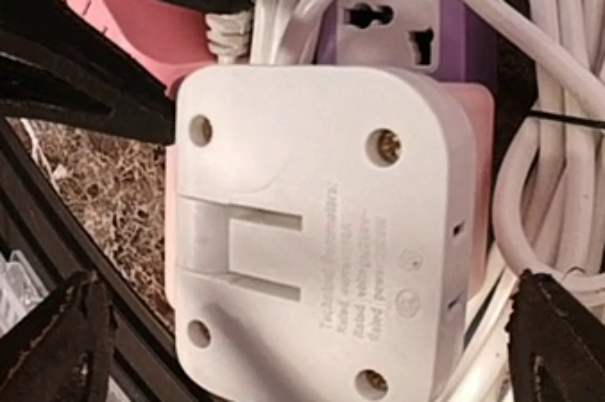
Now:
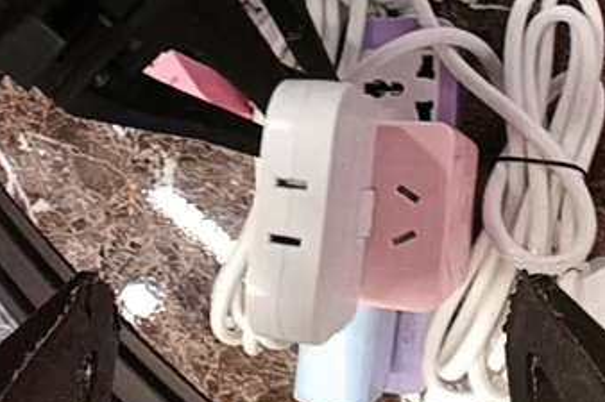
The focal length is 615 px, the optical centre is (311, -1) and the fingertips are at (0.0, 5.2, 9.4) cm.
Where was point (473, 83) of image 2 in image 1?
[479, 1]
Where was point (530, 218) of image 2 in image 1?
[565, 214]
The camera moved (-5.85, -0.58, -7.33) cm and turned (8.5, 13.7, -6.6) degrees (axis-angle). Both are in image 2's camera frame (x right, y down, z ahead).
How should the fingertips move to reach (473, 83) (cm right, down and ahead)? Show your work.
Match in image 1: (479, 1)
Lens distortion: small
Corrected for the turn = (479, 1) rotated by (-8.5, -13.7, 6.6) degrees = (323, 102)
Disparity in x = 323 - 473 = -150 px
Pixels from centre = 323 - 311 = 12 px
Depth = (focal length · move right - pixels from centre · move ahead) / disparity = (615 · (-5.85) - 12 · (-7.33)) / (-150) = (-3597.75 - (-87.96)) / (-150) = -3509.79 / (-150) = 23.4 cm
Right of the camera ≈ 6.4 cm
Down from the camera ≈ 3.3 cm
Offset = (right, down, depth) - fingertips = (6.4, 3.3, 23.4) - (0.0, 5.2, 9.4) = (6.4, -1.9, 14.0) cm
Between the fingers? no
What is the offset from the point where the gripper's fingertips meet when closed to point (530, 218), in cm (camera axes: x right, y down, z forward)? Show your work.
Match in image 1: (565, 214)
Lens distortion: noticeable, but triangulation still works here
Corrected for the turn = (565, 214) rotated by (-8.5, -13.7, 6.6) degrees = (386, 325)
Disparity in x = 386 - 530 = -144 px
Pixels from centre = 386 - 311 = 75 px
Depth = (focal length · move right - pixels from centre · move ahead) / disparity = (615 · (-5.85) - 75 · (-7.33)) / (-144) = (-3597.75 - (-549.75)) / (-144) = -3048 / (-144) = 21.2 cm
Right of the camera ≈ 8.3 cm
Down from the camera ≈ 8.3 cm
Offset = (right, down, depth) - fingertips = (8.3, 8.3, 21.2) - (0.0, 5.2, 9.4) = (8.3, 3.1, 11.8) cm
Between the fingers? no
